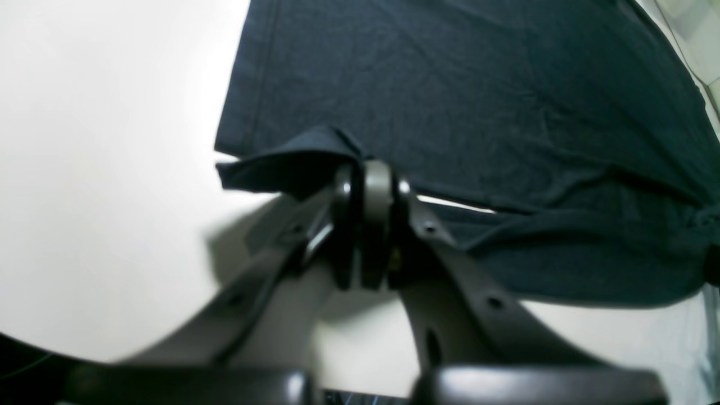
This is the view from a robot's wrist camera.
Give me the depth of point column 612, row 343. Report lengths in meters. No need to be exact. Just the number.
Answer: 0.23
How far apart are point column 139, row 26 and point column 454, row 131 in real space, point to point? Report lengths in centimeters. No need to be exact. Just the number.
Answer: 23
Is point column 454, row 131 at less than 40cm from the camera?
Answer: yep
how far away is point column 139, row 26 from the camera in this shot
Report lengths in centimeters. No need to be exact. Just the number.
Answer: 19
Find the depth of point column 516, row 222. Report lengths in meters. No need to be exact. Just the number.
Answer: 0.23
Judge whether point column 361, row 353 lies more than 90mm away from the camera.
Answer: yep
